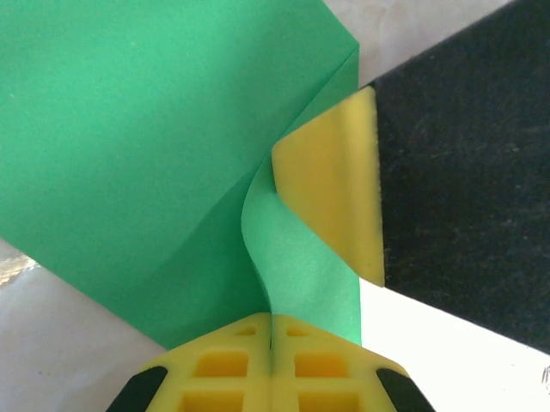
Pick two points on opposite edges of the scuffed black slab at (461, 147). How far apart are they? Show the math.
Real span ≈ 3.8 cm
Endpoints: (461, 33), (461, 317)
Span in pixels = 317 - 33 = 284 px
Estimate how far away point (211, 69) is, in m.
0.083
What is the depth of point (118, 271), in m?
0.078
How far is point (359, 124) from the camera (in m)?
0.049
